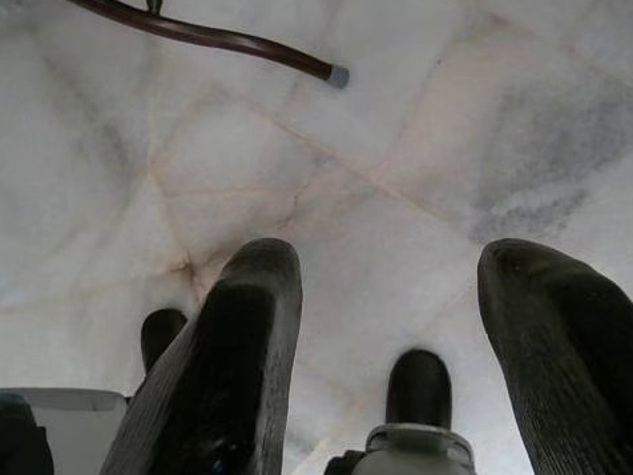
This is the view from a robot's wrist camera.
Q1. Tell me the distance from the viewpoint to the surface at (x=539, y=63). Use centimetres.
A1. 64.0 cm

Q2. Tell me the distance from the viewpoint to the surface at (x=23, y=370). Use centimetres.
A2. 70.2 cm

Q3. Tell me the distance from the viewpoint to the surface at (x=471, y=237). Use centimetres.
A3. 63.1 cm

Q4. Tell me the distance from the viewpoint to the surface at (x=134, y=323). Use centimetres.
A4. 68.5 cm

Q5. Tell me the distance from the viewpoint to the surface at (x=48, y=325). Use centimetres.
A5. 70.5 cm

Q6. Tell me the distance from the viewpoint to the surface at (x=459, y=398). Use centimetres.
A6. 61.4 cm

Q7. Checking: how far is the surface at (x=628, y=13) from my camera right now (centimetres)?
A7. 63.1 cm

